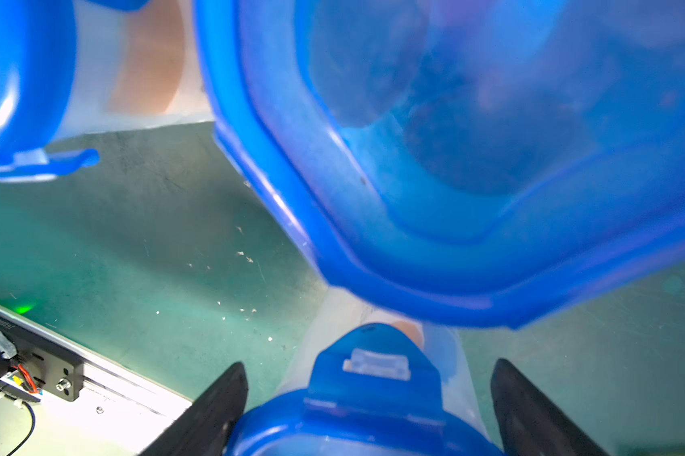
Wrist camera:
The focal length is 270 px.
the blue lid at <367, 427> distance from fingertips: 26 mm
